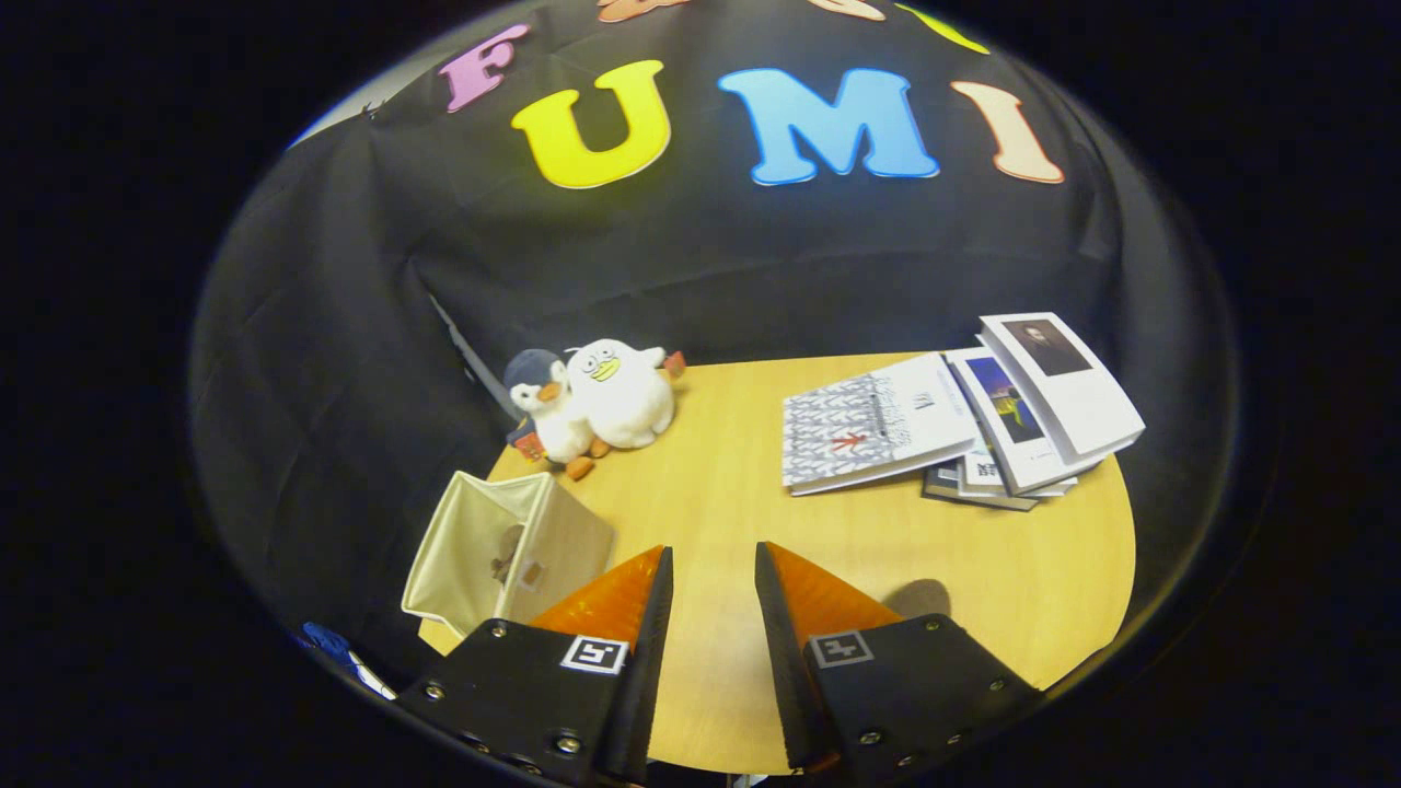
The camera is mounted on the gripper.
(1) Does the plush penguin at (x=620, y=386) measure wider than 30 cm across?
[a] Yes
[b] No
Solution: [b] No
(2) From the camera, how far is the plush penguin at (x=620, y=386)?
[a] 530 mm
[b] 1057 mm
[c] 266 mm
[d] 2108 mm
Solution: [a] 530 mm
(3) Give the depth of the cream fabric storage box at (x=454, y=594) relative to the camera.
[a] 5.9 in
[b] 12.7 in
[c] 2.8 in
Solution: [b] 12.7 in
